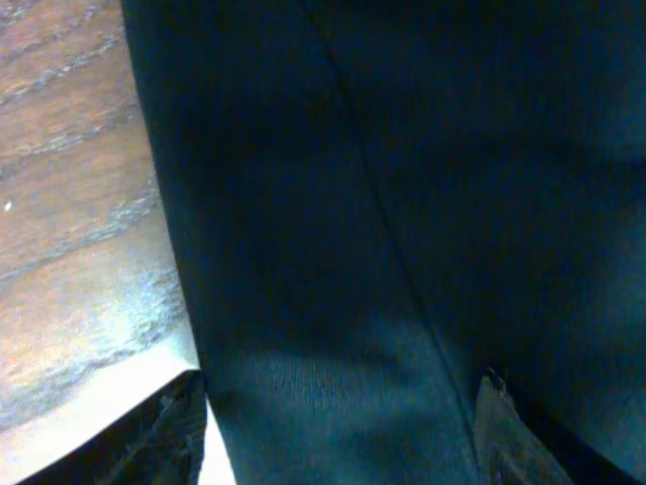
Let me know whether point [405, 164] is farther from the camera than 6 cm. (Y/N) Y
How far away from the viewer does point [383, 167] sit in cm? 9.3
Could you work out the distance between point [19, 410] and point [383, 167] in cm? 9.9
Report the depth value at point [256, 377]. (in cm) 10.4
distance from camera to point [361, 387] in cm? 10.4
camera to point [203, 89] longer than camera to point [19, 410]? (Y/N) N
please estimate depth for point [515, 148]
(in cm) 9.1
